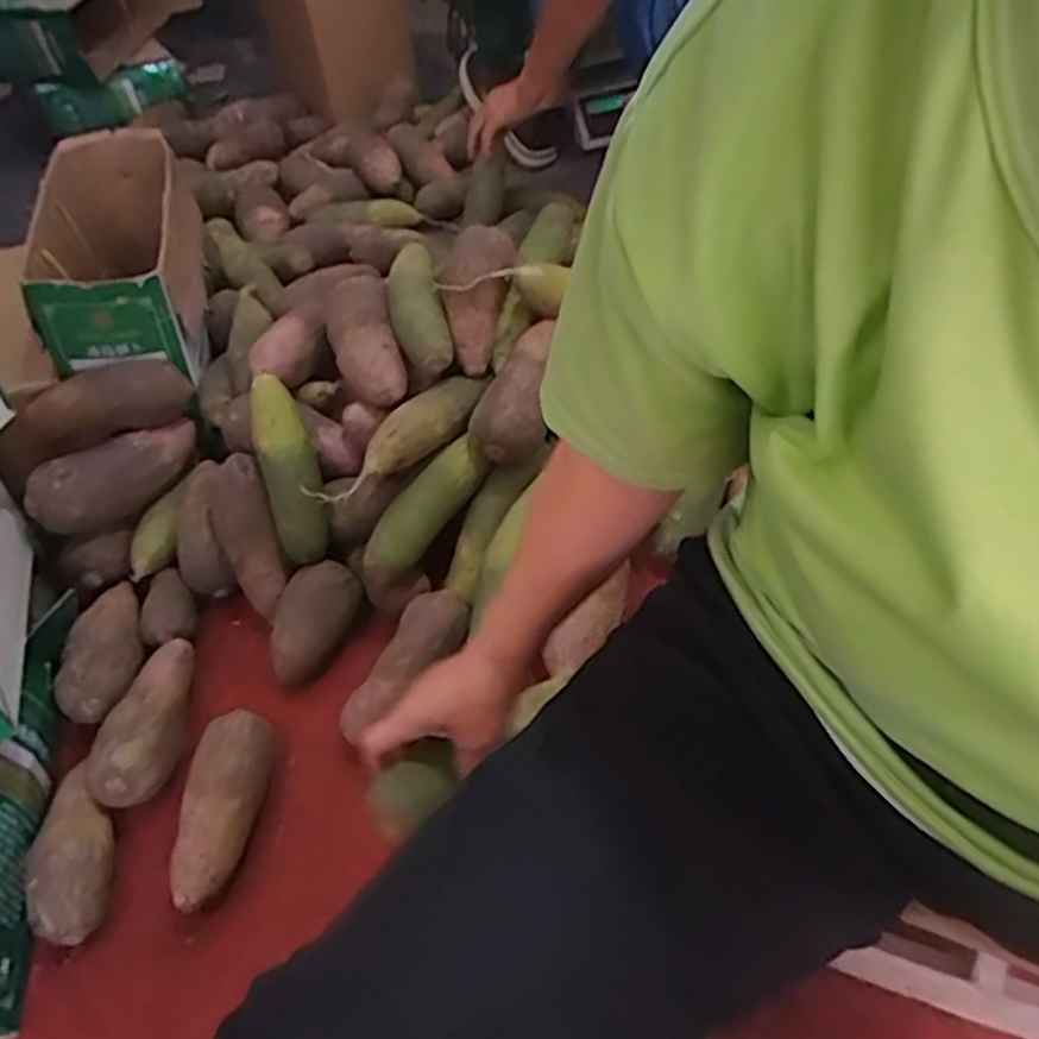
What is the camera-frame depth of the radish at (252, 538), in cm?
82.5
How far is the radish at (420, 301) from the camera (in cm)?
85.6
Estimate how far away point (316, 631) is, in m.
0.785
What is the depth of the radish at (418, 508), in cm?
80.6
